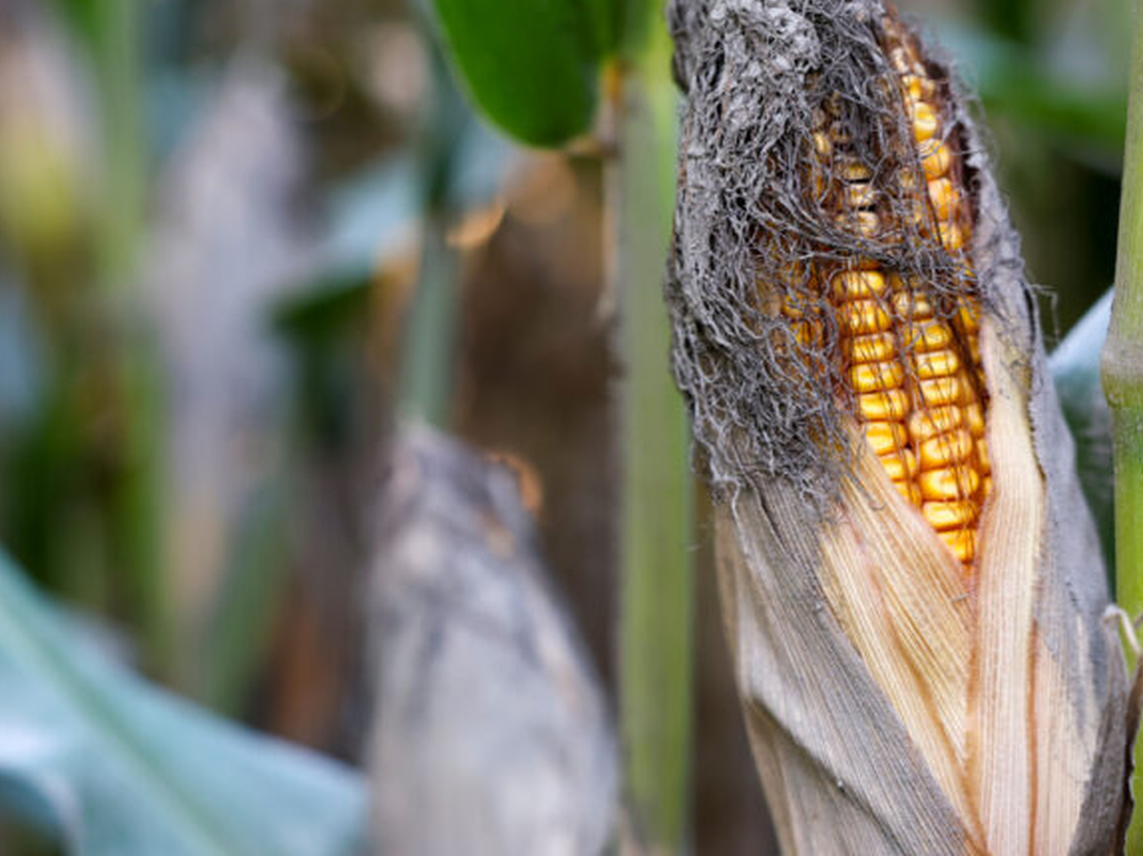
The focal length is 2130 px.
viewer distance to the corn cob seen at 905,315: 14.6 inches.
